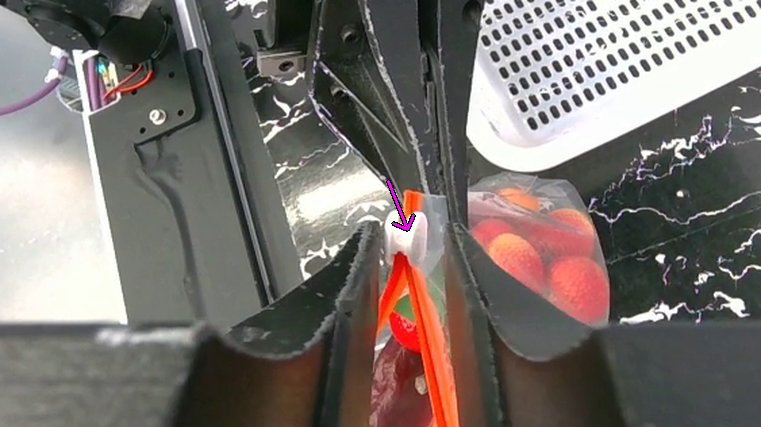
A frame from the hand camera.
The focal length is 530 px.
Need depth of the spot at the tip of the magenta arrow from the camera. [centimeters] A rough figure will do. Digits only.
15
